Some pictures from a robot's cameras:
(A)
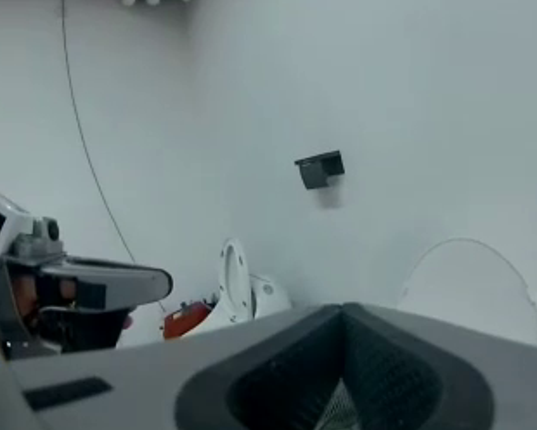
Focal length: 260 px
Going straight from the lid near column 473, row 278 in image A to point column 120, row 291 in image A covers 0.61 metres.
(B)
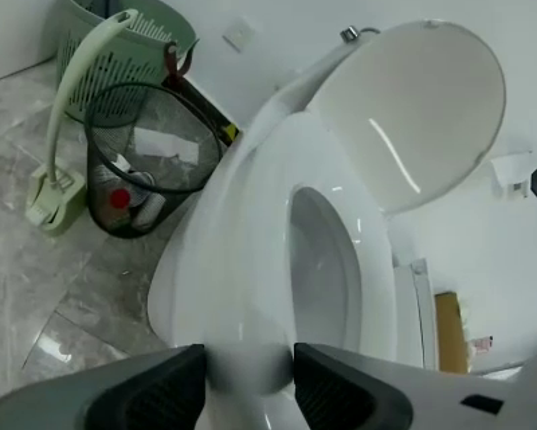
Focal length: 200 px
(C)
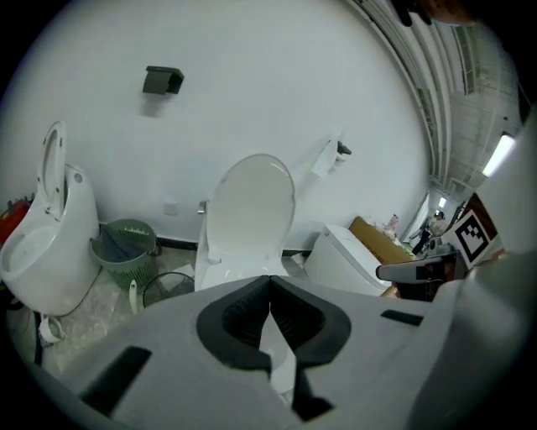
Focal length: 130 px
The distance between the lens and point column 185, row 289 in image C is 0.65 metres.
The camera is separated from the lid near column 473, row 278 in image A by 0.46 metres.
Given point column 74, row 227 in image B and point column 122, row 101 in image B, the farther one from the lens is point column 122, row 101 in image B.
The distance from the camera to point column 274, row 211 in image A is 1.49 metres.
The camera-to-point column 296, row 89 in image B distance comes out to 0.35 metres.
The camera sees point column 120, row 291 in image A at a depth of 0.20 metres.
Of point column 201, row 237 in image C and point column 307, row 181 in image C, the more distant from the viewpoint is point column 307, row 181 in image C.
